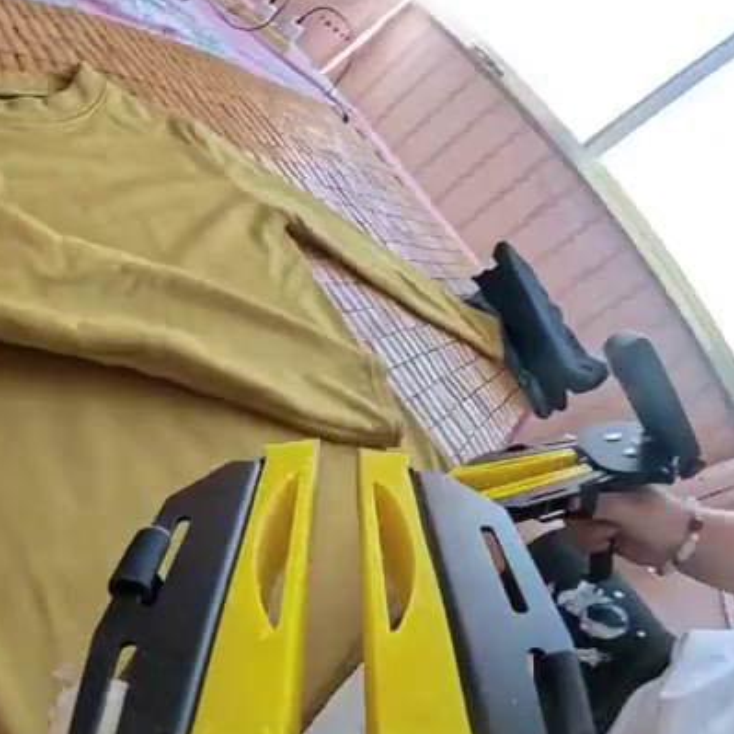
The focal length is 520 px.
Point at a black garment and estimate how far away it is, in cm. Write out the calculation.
Location: (541, 350)
Edges: (481, 273), (572, 391)
Apparent span = √((572 - 481)² + (391 - 273)²) = 149 px
True span ≈ 26.5 cm
Depth = focal length · true span / apparent span = 520 · 26.5 / 149 = 92.5 cm
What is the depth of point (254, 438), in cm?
33.6
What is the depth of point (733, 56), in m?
1.148
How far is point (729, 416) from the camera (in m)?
1.416
